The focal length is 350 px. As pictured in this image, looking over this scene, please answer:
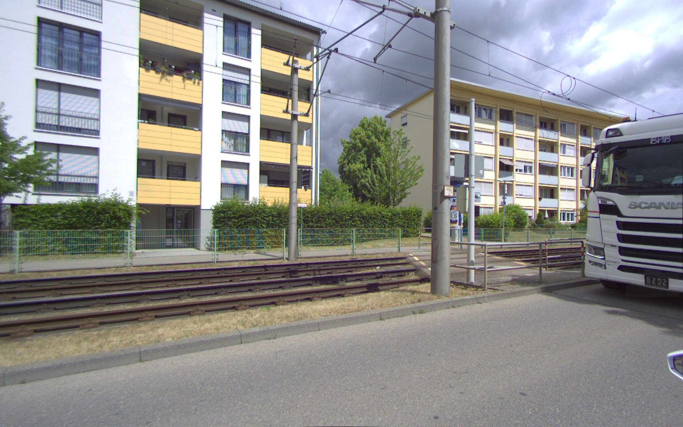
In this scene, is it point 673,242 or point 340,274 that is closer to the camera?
point 673,242

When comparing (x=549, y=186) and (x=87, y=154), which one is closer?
(x=87, y=154)

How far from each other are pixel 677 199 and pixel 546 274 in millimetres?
3180

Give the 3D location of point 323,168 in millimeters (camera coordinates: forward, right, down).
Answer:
(38802, -2301, -5067)

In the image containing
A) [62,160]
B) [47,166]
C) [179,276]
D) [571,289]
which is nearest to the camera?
[571,289]

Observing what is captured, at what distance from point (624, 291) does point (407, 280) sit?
4.41m

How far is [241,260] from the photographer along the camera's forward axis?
40.0ft

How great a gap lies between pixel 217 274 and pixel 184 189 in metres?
11.6

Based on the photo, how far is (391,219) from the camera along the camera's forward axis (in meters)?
22.9

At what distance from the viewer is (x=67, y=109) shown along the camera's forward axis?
1651cm

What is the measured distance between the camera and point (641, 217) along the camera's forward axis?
20.9 feet

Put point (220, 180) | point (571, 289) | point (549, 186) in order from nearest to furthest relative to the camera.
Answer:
point (571, 289), point (220, 180), point (549, 186)

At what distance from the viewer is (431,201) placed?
21.9 feet

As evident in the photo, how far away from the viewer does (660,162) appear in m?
8.00

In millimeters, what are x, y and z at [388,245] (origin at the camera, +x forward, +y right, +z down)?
(18176, 2328, 1479)

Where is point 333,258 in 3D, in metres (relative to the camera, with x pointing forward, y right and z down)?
(12.76, -0.38, 1.47)

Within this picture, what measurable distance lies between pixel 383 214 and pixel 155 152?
45.6ft

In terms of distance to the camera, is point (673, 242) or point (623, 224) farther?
point (623, 224)

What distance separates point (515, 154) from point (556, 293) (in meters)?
37.2

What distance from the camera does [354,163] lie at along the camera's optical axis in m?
48.0

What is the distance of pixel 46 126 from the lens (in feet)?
52.9

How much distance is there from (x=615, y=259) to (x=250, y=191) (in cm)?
1791

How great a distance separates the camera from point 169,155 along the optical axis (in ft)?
67.4
